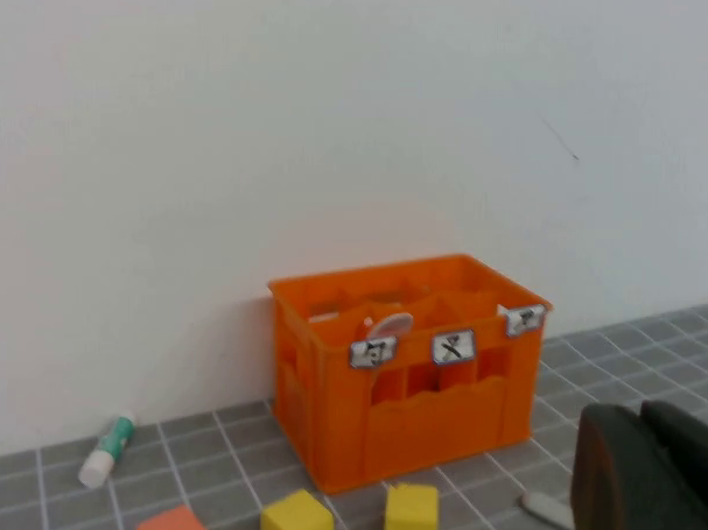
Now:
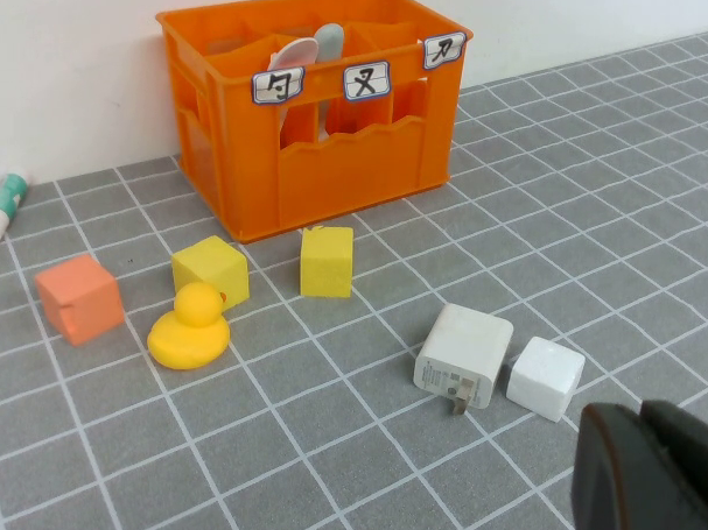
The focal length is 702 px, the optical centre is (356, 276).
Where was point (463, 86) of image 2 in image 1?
[540, 337]
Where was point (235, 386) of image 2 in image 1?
out of view
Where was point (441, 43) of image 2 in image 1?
[522, 314]
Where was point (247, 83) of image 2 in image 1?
[346, 350]
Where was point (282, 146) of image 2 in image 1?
[372, 403]
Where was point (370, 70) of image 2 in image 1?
[456, 337]
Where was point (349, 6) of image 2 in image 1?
[434, 272]
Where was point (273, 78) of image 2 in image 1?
[369, 346]
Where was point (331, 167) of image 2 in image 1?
[417, 423]
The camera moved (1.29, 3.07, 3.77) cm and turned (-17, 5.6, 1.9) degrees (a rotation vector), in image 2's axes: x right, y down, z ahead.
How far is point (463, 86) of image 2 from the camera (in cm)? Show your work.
Same point in image 1: (540, 337)
Lens distortion: small
Without the rotation = (540, 337) rotated by (17, -5.6, -1.9) degrees = (469, 122)
Disparity in y = 122 - 86 = 36 px
Pixels from centre = 122 - 276 = -154 px
Depth = (focal length * move down - pixels from centre * move ahead) / disparity = (702 * 3.07 - (-154) * 3.77) / 36 = (2155.14 - (-580.58)) / 36 = 2735.72 / 36 = 76.0 cm
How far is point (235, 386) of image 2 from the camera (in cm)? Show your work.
Same point in image 1: out of view, so can't triangulate
Estimated depth: about 43.3 cm
